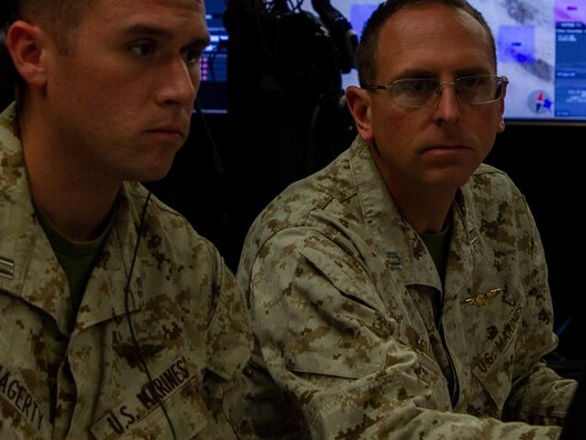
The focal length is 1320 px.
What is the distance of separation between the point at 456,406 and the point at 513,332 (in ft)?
0.69

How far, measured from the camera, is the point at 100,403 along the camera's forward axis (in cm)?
151

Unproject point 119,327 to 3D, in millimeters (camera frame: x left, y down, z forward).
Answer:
(200, 123, 1546)

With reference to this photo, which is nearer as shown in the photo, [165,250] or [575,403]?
[575,403]

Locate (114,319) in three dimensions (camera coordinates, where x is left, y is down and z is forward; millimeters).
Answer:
(204, 114, 1542)

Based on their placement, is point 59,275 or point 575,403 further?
point 59,275

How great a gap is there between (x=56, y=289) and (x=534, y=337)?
0.94 metres

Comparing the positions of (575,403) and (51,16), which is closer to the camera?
(575,403)

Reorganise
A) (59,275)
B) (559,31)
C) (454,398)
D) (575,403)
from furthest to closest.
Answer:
(559,31) → (454,398) → (59,275) → (575,403)

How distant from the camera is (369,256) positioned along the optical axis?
1.89 metres

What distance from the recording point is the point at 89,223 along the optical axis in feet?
5.18

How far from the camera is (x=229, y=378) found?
1673 millimetres

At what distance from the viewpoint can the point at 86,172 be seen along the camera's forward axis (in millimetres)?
1549

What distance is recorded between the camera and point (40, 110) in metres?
1.57

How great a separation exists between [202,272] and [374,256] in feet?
1.05

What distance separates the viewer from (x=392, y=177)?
6.61ft

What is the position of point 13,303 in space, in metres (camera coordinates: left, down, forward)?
(0.30, 0.09, 1.45)

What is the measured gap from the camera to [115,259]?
5.13 ft

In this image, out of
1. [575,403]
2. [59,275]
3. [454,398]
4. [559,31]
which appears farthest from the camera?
[559,31]

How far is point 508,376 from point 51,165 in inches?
33.9

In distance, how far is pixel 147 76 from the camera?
1513 mm

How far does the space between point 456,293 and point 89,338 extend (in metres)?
0.69

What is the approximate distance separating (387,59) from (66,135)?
0.66 m
